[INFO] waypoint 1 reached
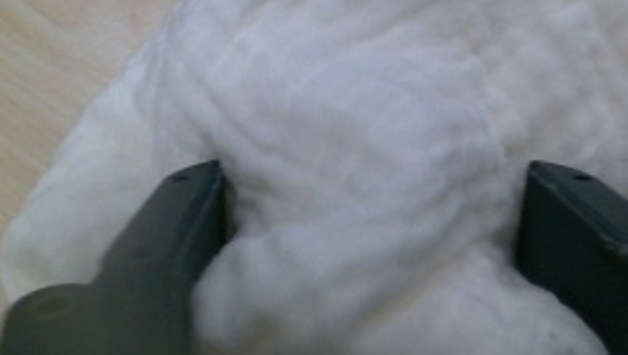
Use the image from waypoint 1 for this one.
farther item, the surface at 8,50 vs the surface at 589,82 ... The surface at 8,50.
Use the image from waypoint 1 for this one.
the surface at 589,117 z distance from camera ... 94mm.
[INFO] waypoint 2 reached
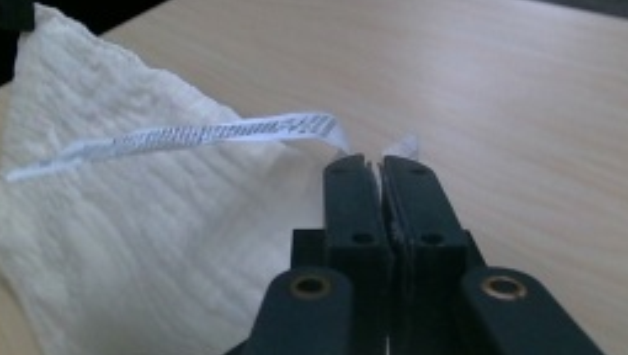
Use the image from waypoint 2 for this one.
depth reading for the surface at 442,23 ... 488mm.
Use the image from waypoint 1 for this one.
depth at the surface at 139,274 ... 67mm.
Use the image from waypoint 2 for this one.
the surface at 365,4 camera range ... 550mm.
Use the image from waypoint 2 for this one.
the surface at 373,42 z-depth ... 485mm.
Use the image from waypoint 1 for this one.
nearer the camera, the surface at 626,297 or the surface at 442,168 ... The surface at 626,297.
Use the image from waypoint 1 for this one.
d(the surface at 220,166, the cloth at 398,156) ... 32mm.
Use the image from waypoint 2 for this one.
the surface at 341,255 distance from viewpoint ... 77mm.
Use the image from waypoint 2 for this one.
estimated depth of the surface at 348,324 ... 62mm.
